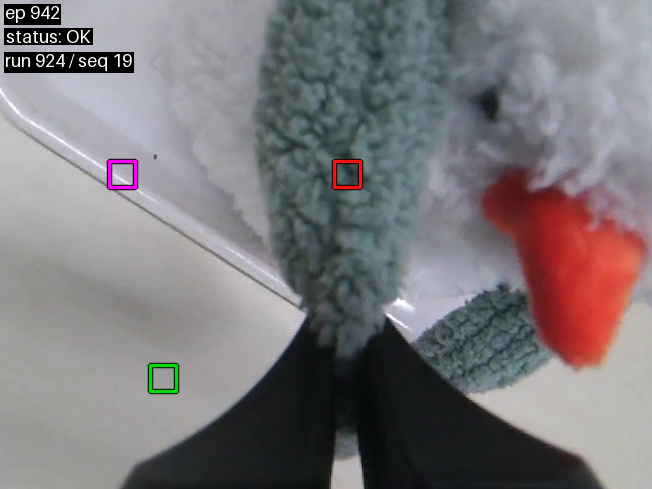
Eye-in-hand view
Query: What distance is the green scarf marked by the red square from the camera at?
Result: roughly 3.8 inches
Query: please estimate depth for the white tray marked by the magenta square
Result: roughly 8.0 inches
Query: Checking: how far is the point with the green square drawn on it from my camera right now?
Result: roughly 8.3 inches
